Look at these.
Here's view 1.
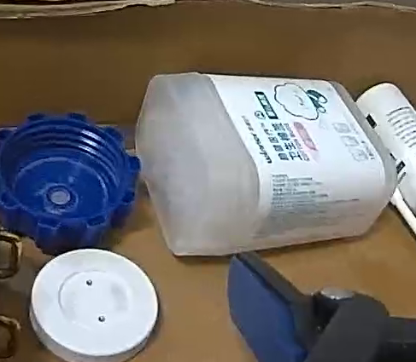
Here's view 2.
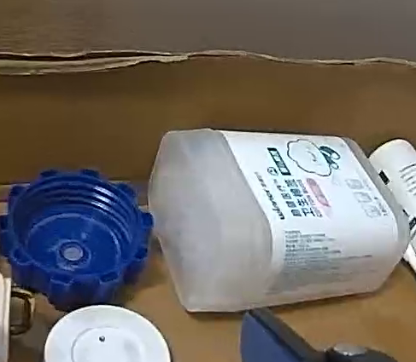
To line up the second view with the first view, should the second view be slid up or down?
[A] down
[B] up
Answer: [B] up
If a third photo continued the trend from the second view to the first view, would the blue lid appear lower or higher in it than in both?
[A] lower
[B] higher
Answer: [B] higher
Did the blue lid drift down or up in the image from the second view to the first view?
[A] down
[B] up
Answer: [B] up
